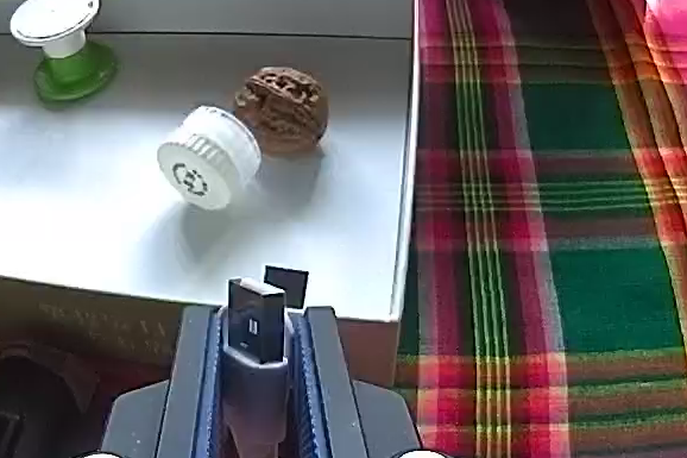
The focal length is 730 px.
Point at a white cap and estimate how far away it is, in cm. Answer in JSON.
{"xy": [210, 155], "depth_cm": 20.9}
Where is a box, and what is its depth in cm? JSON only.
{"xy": [26, 225], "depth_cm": 23.2}
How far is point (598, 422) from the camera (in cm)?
16.2
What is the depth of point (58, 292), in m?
0.17
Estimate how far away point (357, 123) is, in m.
0.25
